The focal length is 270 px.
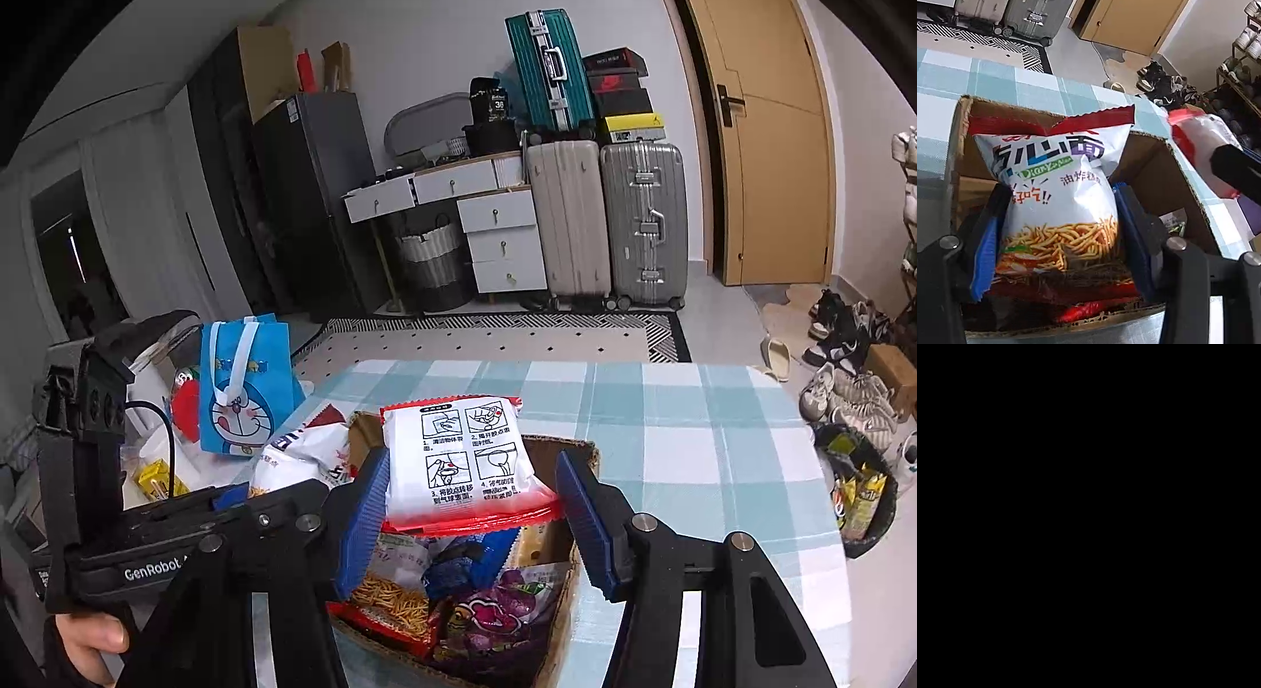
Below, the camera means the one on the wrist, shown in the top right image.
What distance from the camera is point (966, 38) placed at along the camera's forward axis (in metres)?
1.25

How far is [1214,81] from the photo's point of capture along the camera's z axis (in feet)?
6.52

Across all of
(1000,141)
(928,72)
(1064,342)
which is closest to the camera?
(1000,141)

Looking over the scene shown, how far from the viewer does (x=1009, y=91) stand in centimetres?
37.0

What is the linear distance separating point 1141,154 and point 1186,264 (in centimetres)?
21.1

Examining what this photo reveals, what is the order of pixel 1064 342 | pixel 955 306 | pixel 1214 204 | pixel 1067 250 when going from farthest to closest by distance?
pixel 1214 204 → pixel 1064 342 → pixel 1067 250 → pixel 955 306

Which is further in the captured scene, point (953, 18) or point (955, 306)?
point (953, 18)

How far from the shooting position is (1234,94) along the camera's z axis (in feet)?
5.42

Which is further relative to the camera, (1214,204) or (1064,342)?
(1214,204)

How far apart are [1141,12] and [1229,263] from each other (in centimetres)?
239.4

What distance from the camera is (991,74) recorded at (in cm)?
37.9

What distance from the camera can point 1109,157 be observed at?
0.363ft

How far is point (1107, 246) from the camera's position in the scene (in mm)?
89

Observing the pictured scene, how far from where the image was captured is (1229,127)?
1574 mm

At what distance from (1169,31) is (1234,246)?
248.8cm

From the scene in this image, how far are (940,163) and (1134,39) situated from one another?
235.7 cm

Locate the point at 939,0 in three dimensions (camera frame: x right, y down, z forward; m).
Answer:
(-0.881, -0.983, 1.156)

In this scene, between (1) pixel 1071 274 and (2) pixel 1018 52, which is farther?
(2) pixel 1018 52

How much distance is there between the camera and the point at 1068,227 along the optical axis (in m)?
0.09

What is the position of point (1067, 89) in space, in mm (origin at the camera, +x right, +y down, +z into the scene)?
(-32, -126, 398)

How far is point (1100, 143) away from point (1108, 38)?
225.9 centimetres

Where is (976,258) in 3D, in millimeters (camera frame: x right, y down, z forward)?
(-31, 26, 70)

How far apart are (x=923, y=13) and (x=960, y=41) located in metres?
0.39
